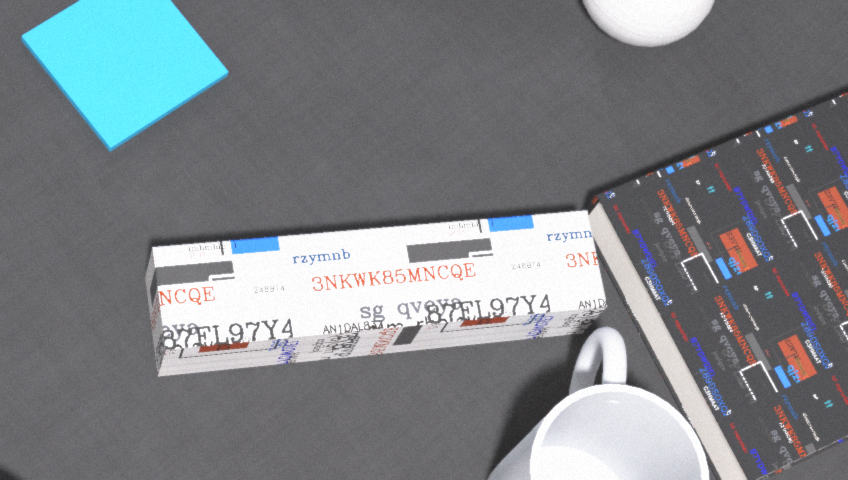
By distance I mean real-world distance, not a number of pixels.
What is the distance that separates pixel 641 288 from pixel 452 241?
3.73 inches

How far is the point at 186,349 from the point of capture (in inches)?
32.70

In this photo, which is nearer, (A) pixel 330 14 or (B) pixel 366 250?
(B) pixel 366 250

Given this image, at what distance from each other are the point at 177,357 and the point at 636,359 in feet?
0.70

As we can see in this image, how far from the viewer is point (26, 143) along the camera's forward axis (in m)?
0.89

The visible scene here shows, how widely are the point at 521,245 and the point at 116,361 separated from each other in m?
0.18

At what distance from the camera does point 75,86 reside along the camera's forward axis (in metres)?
0.90

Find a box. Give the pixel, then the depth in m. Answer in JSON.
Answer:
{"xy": [371, 291], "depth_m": 0.854}

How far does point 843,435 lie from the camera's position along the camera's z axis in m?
0.89

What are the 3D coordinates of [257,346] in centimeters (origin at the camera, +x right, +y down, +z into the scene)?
(-7.1, 4.5, 84.4)

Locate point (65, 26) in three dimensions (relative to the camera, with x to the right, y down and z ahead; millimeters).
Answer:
(-163, -97, 906)

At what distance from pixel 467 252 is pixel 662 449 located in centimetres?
12.1

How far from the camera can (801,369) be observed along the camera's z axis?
89.5cm

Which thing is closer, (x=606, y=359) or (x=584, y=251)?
(x=606, y=359)

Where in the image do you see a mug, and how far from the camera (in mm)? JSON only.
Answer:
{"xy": [606, 429], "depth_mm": 853}

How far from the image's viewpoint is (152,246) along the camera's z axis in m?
0.88

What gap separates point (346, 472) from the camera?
0.86 metres

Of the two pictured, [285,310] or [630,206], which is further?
[630,206]

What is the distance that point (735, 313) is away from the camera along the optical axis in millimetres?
898
